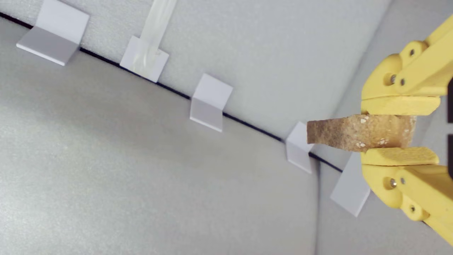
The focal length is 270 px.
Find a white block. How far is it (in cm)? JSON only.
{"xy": [213, 91], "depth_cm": 55.7}
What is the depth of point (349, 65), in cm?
63.2
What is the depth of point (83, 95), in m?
0.404
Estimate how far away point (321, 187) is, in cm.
63.0
